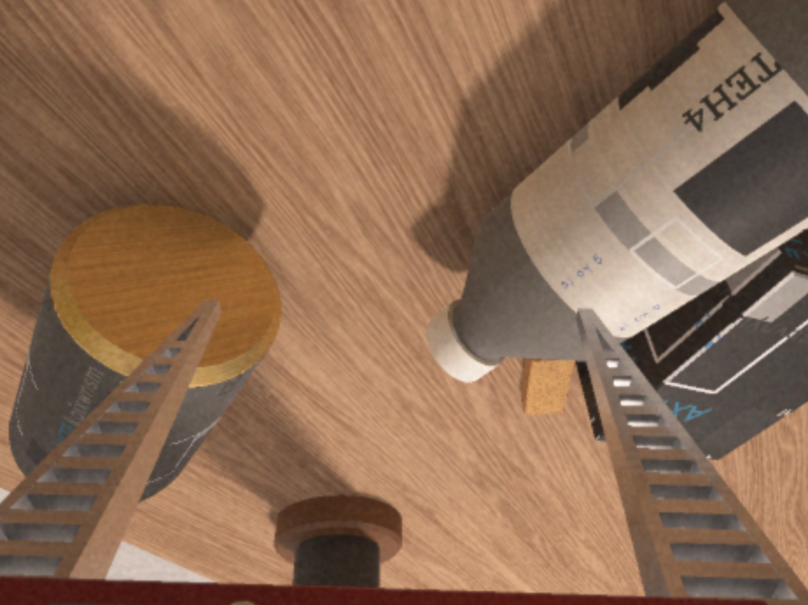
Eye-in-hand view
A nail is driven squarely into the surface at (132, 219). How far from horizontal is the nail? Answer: ~0 deg
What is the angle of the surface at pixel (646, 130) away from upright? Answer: ~15 deg
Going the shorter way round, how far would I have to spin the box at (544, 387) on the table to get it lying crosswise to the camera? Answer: ~86 deg
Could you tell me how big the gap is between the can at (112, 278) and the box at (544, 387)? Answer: ~12.5 cm
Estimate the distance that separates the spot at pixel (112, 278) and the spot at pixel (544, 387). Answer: ~20.3 cm
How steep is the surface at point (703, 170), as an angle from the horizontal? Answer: ~42 deg
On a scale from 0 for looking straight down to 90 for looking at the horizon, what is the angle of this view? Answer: ~50 deg
